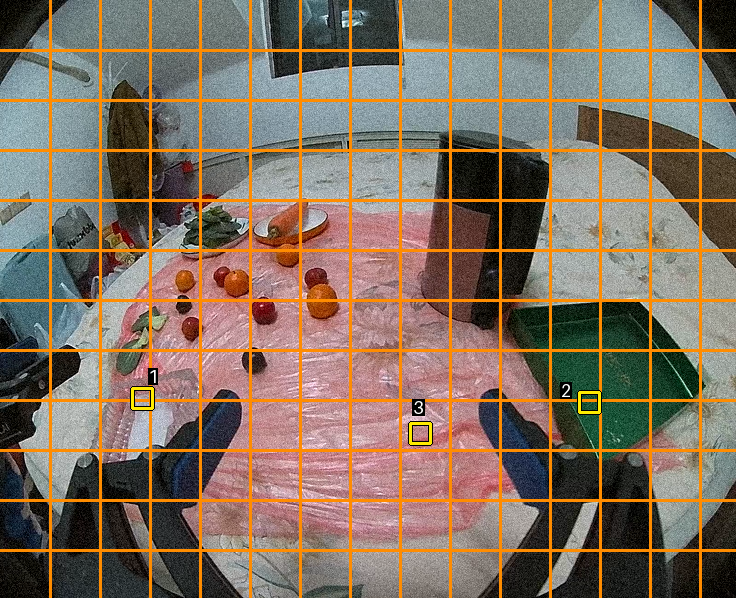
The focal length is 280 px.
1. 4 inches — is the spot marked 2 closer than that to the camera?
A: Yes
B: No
B: No
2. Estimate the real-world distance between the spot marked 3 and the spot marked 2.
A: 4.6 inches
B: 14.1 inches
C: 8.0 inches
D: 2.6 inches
C: 8.0 inches
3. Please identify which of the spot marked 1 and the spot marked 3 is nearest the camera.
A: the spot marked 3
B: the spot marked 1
A: the spot marked 3
